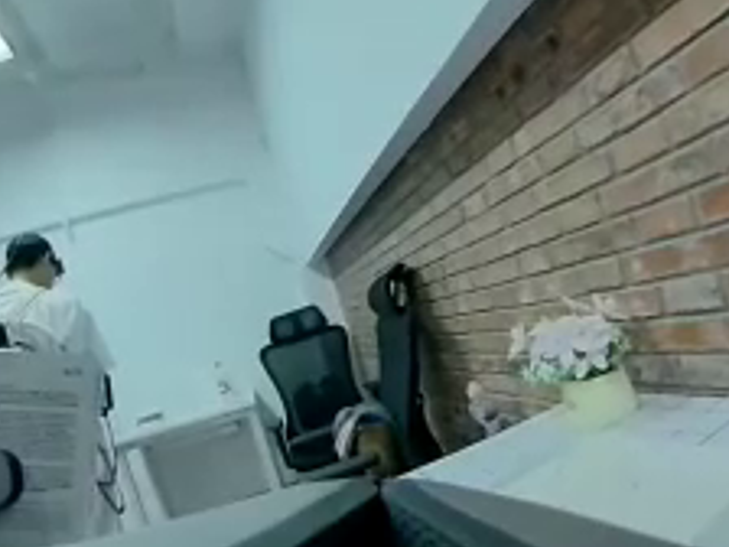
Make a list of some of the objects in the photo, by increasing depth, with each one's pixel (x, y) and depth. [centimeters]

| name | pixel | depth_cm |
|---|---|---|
| white flower bouquet | [580, 343] | 70.2 |
| light green flower pot | [603, 402] | 70.9 |
| black office chair | [401, 389] | 158.4 |
| black office chair | [307, 359] | 287.5 |

